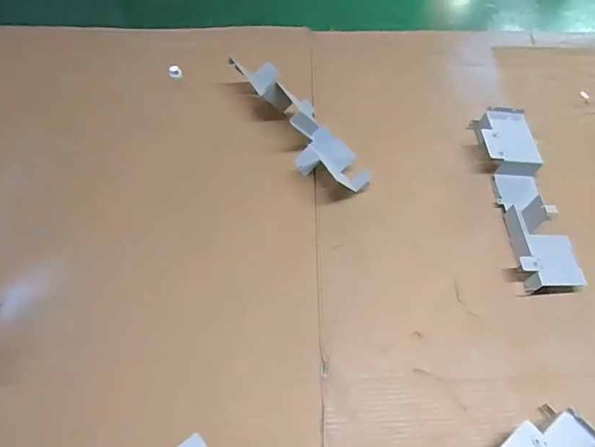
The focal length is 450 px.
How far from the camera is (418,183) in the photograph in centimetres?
71.8

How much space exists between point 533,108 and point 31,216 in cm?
89.1

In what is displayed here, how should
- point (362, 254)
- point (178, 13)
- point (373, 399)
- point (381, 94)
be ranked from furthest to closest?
point (178, 13) > point (381, 94) > point (362, 254) > point (373, 399)

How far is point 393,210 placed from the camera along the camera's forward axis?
695 millimetres

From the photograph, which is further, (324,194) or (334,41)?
(334,41)

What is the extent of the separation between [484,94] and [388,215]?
0.34m

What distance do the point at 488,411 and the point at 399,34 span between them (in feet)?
2.25

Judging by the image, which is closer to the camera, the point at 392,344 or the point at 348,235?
the point at 392,344

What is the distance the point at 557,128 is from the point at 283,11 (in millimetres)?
1964

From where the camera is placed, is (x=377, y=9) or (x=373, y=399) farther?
(x=377, y=9)

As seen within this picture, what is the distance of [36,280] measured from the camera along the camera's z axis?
0.66 meters

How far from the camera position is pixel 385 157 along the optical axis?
2.482 ft

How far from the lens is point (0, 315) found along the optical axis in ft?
2.06

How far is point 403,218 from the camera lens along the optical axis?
68.7cm

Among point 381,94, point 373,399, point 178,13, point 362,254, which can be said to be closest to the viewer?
point 373,399

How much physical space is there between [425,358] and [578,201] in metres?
0.38

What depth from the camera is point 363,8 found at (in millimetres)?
2474

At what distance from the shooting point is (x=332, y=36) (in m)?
0.90

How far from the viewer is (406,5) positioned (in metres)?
2.46

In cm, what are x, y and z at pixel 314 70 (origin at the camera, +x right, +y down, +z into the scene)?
(3.4, -29.7, 88.2)

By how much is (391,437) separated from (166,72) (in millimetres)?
732

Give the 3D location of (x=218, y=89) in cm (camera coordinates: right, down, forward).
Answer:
(-14.0, -24.0, 82.7)

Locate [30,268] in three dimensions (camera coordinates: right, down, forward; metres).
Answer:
(-0.375, 0.064, 0.669)
